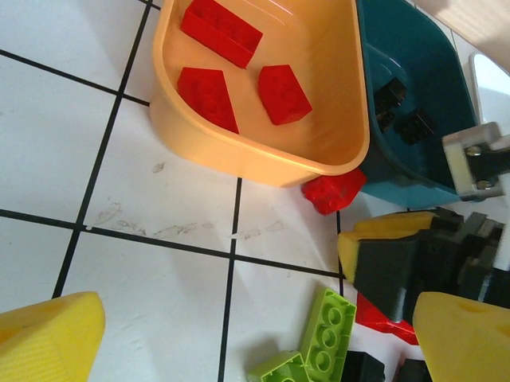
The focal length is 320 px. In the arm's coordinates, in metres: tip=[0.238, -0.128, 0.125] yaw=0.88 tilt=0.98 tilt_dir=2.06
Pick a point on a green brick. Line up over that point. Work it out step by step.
Green brick: pixel (324, 344)
Spot straight below the gripper: (159, 319)
Gap right in the picture ≈ 0.114 m
Gap up in the picture ≈ -0.015 m
Picture right, in the arm's axes = (cos(yaw), sin(yaw)) = (cos(0.88), sin(0.88)) = (0.637, 0.771)
Picture up, in the arm's axes = (-sin(yaw), cos(yaw)) = (-0.771, 0.637)
Move = gap right × picture right + gap up × picture up = 0.114 × (0.637, 0.771) + (-0.015) × (-0.771, 0.637) = (0.084, 0.078) m
New position = tip + move = (0.238, -0.128) + (0.084, 0.078) = (0.322, -0.050) m
Distance to move = √(0.084² + 0.078²) = 0.115 m
Already lined up (within 0.02 m)? 0.115 ≥ 0.02, so no
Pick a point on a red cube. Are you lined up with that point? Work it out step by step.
Red cube: pixel (282, 95)
Spot straight below the gripper: (159, 319)
Gap right in the picture ≈ 0.075 m
Gap up in the picture ≈ 0.179 m
Picture right, in the arm's axes = (cos(yaw), sin(yaw)) = (cos(0.88), sin(0.88)) = (0.637, 0.771)
Picture up, in the arm's axes = (-sin(yaw), cos(yaw)) = (-0.771, 0.637)
Move = gap right × picture right + gap up × picture up = 0.075 × (0.637, 0.771) + 0.179 × (-0.771, 0.637) = (-0.090, 0.172) m
New position = tip + move = (0.238, -0.128) + (-0.090, 0.172) = (0.148, 0.044) m
Distance to move = √((-0.090)² + 0.172²) = 0.194 m
Lined up (within 0.02 m)? 0.194 ≥ 0.02, so no
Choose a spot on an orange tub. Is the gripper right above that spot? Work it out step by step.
Orange tub: pixel (312, 36)
Spot straight below the gripper: (159, 319)
Gap right in the picture ≈ 0.122 m
Gap up in the picture ≈ 0.285 m
Picture right, in the arm's axes = (cos(yaw), sin(yaw)) = (cos(0.88), sin(0.88)) = (0.637, 0.771)
Picture up, in the arm's axes = (-sin(yaw), cos(yaw)) = (-0.771, 0.637)
Move = gap right × picture right + gap up × picture up = 0.122 × (0.637, 0.771) + 0.285 × (-0.771, 0.637) = (-0.142, 0.276) m
New position = tip + move = (0.238, -0.128) + (-0.142, 0.276) = (0.096, 0.148) m
Distance to move = √((-0.142)² + 0.276²) = 0.310 m
Lined up (within 0.02 m)? 0.310 ≥ 0.02, so no
